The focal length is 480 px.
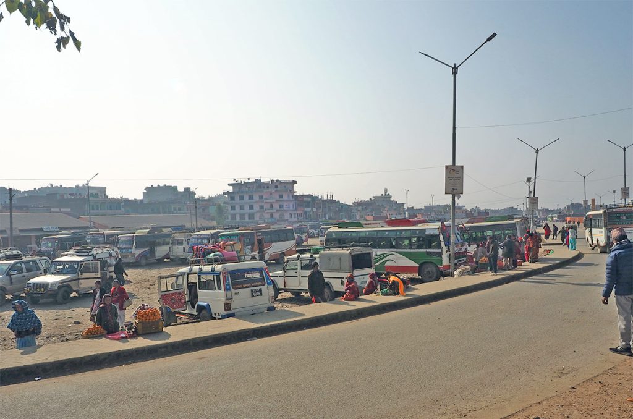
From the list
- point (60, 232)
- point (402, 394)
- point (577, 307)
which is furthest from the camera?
point (60, 232)

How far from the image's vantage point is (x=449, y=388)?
22.6 ft

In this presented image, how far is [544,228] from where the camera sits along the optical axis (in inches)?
1975

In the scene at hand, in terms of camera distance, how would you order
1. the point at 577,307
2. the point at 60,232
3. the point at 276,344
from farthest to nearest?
1. the point at 60,232
2. the point at 577,307
3. the point at 276,344

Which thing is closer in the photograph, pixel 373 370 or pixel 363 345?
pixel 373 370

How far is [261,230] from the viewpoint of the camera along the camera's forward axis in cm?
3938

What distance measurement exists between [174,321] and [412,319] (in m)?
6.81

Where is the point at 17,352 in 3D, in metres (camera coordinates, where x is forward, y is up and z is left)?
(9.54, -2.87, 5.99)

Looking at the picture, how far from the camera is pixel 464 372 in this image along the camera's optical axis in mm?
7520

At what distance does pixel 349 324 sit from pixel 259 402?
5731 mm

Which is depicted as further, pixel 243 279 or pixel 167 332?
pixel 243 279

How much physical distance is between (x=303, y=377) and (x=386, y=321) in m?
4.93

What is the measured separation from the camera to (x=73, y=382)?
800 centimetres

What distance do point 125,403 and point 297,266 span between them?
13.1m

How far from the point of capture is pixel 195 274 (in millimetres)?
14328

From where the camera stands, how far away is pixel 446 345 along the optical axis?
30.3ft

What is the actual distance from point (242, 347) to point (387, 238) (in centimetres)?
1640

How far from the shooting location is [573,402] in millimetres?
6109

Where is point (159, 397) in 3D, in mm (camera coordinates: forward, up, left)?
(6891, -2723, 2276)

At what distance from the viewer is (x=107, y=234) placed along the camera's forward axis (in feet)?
152

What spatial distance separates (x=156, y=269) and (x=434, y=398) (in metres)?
32.6

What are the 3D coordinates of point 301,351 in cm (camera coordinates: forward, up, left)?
(924, -275, 29)

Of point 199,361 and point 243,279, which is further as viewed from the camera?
point 243,279
